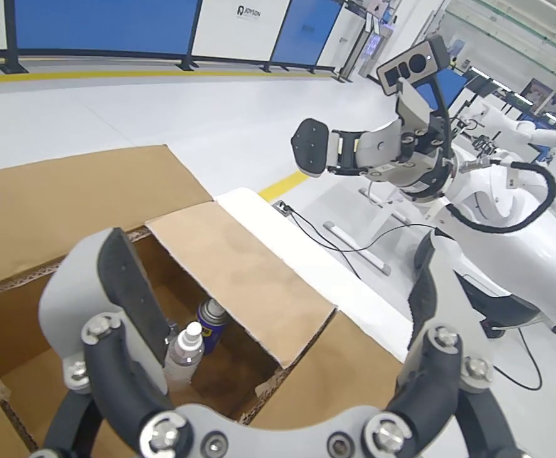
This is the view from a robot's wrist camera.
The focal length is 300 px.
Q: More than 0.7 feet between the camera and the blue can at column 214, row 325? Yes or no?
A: yes
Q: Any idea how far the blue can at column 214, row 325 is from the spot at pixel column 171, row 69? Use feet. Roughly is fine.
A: 10 feet
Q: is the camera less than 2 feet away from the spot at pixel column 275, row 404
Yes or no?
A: yes
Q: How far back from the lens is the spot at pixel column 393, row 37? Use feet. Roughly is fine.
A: 20 feet
